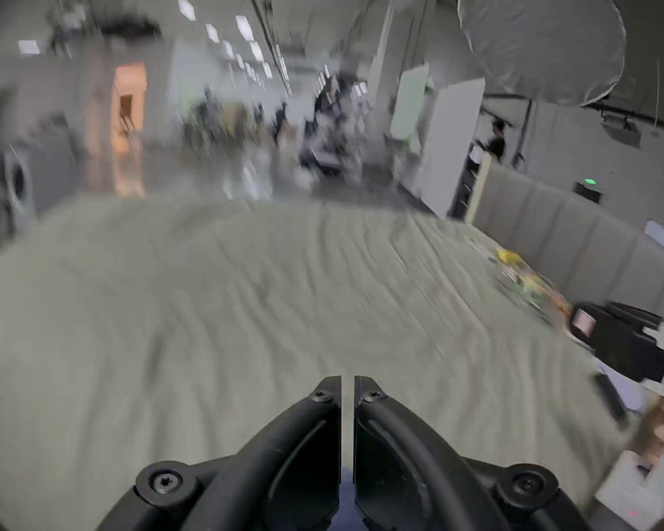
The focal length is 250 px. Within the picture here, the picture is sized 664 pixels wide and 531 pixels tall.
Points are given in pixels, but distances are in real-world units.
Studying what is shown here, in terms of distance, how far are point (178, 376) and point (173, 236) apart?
1.525ft

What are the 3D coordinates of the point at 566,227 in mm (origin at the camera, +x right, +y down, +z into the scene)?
(828, -138, 640)

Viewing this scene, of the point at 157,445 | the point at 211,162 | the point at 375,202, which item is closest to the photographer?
the point at 157,445

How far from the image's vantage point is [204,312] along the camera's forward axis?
0.404m

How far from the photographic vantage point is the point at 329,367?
354 mm

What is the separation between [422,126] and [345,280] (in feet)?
12.932

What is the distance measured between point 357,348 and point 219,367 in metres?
0.215

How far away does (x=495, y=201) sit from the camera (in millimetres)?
997

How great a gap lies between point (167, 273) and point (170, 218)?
0.344 metres

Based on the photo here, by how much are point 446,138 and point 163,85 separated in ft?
22.069

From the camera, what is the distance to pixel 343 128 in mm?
3688

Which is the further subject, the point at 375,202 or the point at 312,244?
the point at 375,202

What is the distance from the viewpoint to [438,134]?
9.825 ft

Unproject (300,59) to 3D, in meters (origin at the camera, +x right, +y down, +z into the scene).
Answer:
(-0.954, -5.661, 5.484)

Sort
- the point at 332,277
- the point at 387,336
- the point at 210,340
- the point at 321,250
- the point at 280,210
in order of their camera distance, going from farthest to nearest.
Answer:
the point at 280,210, the point at 321,250, the point at 332,277, the point at 387,336, the point at 210,340

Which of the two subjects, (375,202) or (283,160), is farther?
(283,160)

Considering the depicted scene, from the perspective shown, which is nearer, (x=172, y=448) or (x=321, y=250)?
(x=172, y=448)

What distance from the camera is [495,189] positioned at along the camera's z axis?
992 millimetres

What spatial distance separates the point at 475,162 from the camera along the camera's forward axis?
345.6 centimetres

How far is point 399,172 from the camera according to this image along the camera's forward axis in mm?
4257

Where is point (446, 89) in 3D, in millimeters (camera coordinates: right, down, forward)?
(1541, -2436, 2717)

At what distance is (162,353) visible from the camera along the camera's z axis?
30.9 centimetres

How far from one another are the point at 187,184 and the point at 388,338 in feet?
11.906
